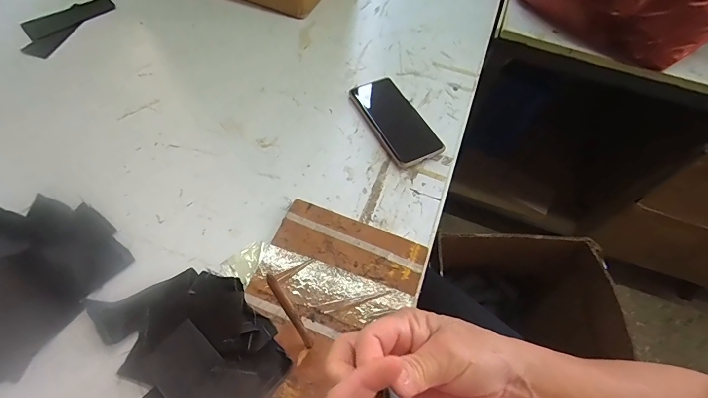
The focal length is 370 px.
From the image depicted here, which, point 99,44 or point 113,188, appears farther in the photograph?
point 99,44

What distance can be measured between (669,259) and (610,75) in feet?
2.289

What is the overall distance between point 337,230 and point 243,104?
0.257 metres

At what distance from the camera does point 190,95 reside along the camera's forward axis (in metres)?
0.561

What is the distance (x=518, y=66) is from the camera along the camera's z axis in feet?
2.540

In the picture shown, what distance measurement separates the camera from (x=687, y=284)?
3.764ft

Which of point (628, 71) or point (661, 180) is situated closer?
point (628, 71)

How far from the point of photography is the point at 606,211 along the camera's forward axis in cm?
101.2

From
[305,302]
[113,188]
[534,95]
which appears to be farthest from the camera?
[534,95]

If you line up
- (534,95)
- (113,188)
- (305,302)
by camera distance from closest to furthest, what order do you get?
(305,302)
(113,188)
(534,95)

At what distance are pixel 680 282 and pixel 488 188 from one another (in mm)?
647

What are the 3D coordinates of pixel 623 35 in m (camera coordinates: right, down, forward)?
(0.448, -0.272, 0.616)

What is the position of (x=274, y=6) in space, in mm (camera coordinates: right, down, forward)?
(-142, -344, 661)

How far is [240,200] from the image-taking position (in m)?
0.478

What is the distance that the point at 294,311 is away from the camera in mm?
401

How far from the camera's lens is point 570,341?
3.206 feet

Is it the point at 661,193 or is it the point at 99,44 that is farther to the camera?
the point at 661,193

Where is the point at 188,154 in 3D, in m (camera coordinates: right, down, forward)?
(-0.227, -0.060, 0.506)

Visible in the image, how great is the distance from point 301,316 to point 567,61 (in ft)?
2.166

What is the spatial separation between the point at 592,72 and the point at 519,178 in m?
0.459

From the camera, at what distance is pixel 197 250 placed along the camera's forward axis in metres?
0.441

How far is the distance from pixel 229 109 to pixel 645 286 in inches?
54.55

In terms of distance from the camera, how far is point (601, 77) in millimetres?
688
